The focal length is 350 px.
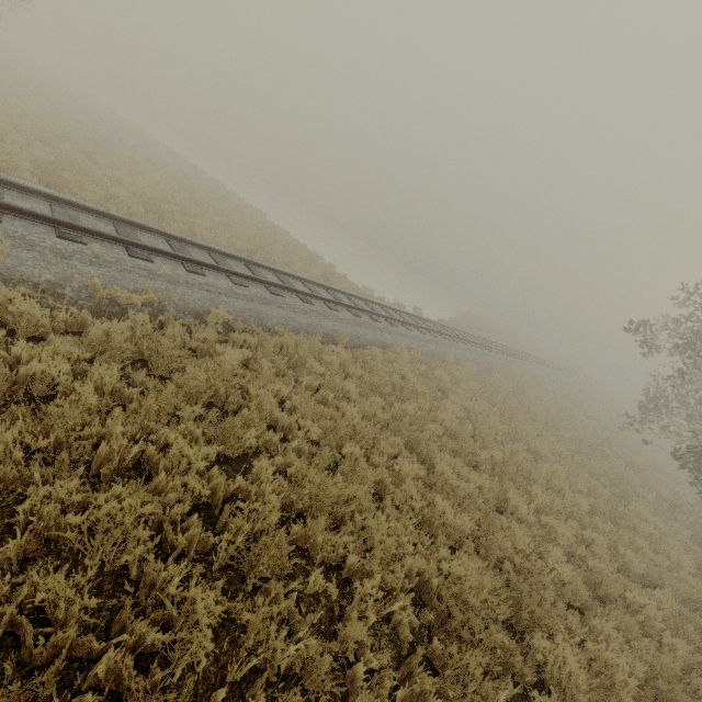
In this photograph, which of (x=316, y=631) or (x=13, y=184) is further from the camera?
(x=13, y=184)

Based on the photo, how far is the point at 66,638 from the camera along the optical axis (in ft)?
8.34

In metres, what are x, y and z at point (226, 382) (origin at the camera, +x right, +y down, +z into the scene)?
(-2.14, 0.54, 6.02)

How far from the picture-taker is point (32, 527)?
2959mm

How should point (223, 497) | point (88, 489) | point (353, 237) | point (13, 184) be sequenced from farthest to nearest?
point (353, 237), point (13, 184), point (223, 497), point (88, 489)

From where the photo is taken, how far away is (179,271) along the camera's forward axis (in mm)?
8289

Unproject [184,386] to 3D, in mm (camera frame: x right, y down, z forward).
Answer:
(-2487, 534, 5254)

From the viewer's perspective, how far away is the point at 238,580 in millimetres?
3742

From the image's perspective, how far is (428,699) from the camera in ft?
11.3

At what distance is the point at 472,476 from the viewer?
708 centimetres

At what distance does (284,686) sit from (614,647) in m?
4.91

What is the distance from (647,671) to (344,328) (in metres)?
9.67

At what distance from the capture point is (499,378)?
54.4ft

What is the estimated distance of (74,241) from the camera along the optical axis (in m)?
6.88

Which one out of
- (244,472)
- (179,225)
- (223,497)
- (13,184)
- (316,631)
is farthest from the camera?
(179,225)

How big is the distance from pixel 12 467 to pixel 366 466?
4308 millimetres

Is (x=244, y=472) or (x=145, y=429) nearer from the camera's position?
(x=145, y=429)

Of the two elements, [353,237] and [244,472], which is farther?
[353,237]

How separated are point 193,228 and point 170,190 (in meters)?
5.34

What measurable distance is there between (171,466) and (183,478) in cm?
25

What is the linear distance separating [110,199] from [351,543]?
43.6 ft

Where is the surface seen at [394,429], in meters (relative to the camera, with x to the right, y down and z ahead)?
(0.94, 1.71, 7.65)
